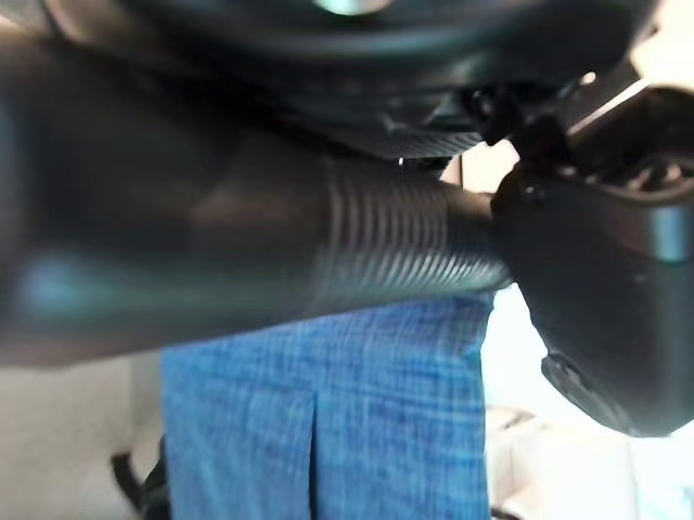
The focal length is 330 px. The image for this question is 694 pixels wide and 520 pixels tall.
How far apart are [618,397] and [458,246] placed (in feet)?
0.159

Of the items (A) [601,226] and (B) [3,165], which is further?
(A) [601,226]

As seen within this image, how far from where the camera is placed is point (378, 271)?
60 mm

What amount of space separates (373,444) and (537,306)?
0.548 feet

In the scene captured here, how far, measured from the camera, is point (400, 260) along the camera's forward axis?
6.3 cm

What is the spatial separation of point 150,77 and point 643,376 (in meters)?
0.097

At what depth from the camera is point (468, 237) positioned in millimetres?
74

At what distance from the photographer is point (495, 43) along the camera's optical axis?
0.044m

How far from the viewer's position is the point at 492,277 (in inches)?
3.38

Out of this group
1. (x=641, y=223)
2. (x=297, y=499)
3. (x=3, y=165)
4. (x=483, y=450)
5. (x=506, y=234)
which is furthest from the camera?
(x=297, y=499)

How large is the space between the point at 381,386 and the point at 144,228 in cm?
18.0

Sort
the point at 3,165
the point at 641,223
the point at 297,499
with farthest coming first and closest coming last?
the point at 297,499, the point at 641,223, the point at 3,165

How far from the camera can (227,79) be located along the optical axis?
1.81 inches

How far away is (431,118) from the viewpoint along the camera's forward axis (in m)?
0.064

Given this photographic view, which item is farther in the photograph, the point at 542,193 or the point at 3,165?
the point at 542,193

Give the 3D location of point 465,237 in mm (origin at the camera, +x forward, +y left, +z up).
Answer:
(73, -23, 8)

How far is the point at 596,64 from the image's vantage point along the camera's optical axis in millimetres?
51

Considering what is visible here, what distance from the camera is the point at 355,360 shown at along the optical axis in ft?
0.696

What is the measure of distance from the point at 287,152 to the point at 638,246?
0.186 ft

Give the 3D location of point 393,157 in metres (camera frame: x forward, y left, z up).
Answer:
(0.080, -0.008, 0.028)

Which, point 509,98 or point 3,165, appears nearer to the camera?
point 3,165

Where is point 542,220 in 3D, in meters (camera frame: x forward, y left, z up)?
(0.064, -0.035, 0.010)
